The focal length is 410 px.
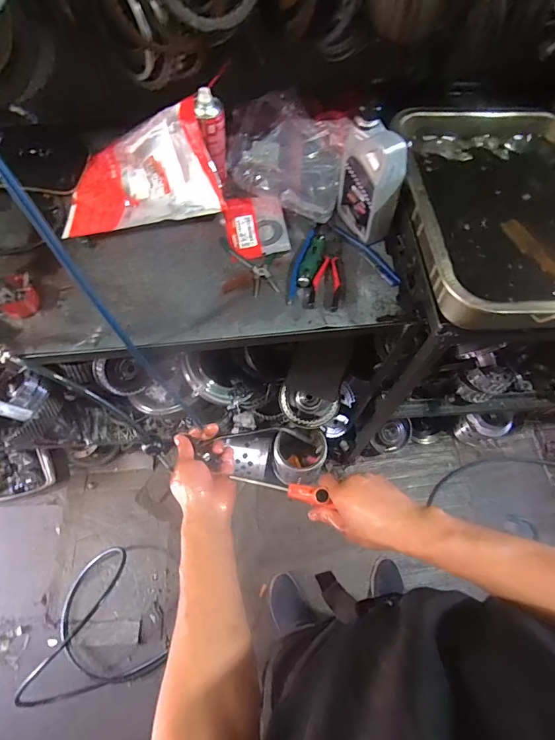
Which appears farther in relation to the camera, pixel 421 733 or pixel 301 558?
pixel 301 558

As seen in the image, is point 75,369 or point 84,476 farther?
point 84,476

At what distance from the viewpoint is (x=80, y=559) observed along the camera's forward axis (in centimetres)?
131.1

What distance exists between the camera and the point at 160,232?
0.83m

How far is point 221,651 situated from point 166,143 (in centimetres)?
87.7

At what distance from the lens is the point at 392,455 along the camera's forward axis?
4.689 ft

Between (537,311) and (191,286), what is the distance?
575mm

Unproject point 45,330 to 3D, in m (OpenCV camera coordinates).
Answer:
(-0.428, -0.074, 0.761)

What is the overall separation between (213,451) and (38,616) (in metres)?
1.12

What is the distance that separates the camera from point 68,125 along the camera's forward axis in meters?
1.01

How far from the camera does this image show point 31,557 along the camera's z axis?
4.248 feet

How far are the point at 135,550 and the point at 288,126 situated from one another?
129.5cm

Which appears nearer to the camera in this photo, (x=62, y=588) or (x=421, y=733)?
(x=421, y=733)

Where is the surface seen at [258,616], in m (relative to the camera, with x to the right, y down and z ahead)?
(-0.058, 0.736, 1.231)

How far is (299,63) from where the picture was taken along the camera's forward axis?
0.91 m

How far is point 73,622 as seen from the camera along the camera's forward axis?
1.22m

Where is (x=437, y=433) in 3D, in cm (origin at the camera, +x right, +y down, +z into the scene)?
(57.3, 22.8, 147.7)

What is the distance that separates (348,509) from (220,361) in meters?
0.61

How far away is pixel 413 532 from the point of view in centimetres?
43.9

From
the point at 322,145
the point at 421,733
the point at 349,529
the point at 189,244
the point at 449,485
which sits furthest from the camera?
the point at 449,485

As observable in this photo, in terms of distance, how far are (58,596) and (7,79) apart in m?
1.33

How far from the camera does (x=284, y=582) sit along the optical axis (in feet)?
4.20

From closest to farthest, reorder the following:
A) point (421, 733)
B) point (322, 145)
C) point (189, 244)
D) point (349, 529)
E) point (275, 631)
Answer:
point (421, 733)
point (349, 529)
point (189, 244)
point (322, 145)
point (275, 631)
